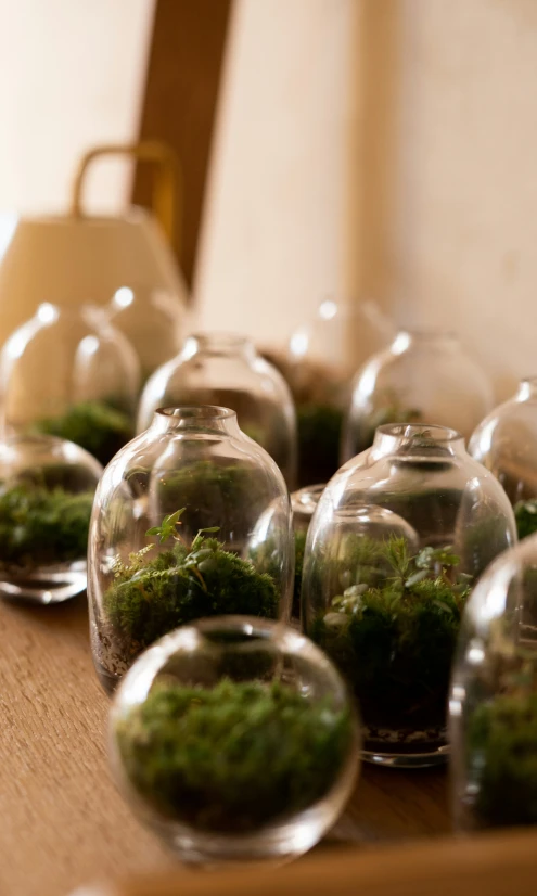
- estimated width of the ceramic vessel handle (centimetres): 8.2
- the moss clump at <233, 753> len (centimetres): 7.8
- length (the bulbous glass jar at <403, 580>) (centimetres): 13.6
